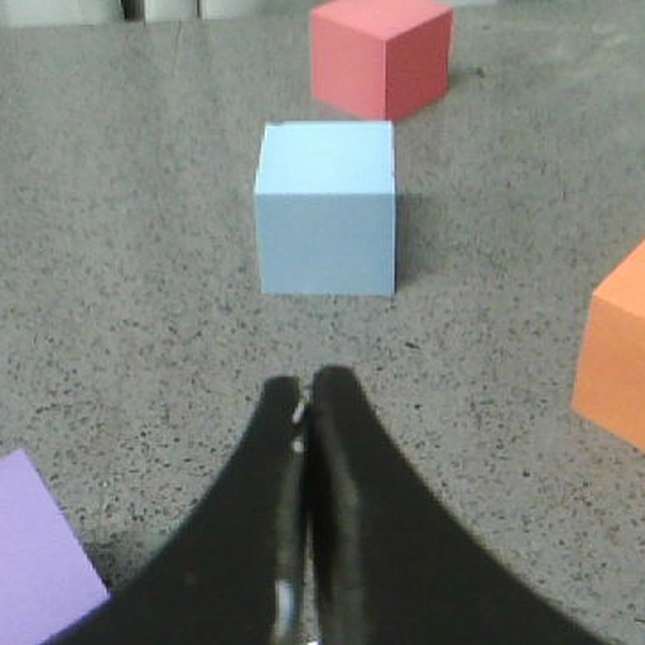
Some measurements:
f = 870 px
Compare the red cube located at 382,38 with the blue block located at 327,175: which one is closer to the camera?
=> the blue block
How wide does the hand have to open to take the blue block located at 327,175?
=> 60 mm
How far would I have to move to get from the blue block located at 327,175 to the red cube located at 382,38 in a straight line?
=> 140 mm
